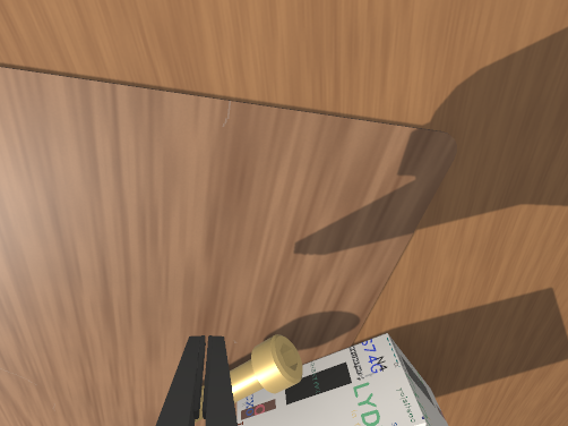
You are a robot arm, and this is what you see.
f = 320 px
How far in front of the tool tip does the bolt located at <266, 369> sit along the approach axis, ignoring sideways offset, in meters?
0.009 m
Depth of the box located at <350, 424> from the viewer, in meters?
0.151 m
point <169, 83> or point <277, 215> closer to fingers
point <277, 215>
Estimate the left/right move needed to align the gripper with the bolt located at <266, 369>. In meters, please.
0.027 m right
how far forward must the claw go to be level with point <91, 39>
In meters, please.
0.032 m
In which lateral direction, left or right, does the box located at <350, 424> sit relative to the gripper?
right
